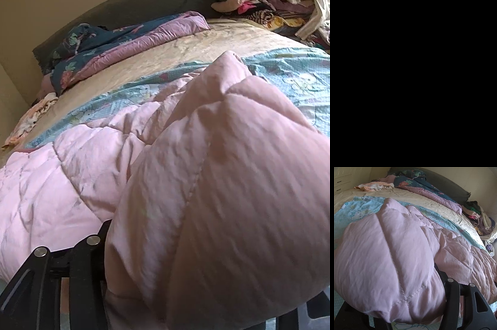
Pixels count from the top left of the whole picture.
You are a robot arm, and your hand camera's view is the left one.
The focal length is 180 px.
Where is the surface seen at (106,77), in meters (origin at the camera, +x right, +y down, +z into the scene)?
(-0.305, -0.452, 0.845)

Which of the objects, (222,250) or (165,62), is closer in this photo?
(222,250)

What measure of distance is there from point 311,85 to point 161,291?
0.422 metres

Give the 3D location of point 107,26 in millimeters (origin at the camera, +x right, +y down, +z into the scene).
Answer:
(-605, -1417, 1430)

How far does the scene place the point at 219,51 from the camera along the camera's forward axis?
1.810ft

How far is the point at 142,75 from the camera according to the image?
0.629 metres

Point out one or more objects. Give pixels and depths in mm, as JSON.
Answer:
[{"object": "grey headboard", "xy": [124, 15], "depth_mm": 1367}]

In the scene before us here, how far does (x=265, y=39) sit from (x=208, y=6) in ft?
4.311

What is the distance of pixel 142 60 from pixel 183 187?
929 mm

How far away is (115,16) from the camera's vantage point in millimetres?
1369

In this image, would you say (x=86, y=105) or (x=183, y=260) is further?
(x=86, y=105)

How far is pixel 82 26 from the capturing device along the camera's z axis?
1.049 m

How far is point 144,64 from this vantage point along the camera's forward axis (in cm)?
74.9

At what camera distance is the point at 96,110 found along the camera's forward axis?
1.740ft

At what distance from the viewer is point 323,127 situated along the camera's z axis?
0.626 feet

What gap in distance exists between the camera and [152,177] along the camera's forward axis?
0.078 m

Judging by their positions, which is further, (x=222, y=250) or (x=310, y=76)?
(x=310, y=76)

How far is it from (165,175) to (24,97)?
124.14 inches
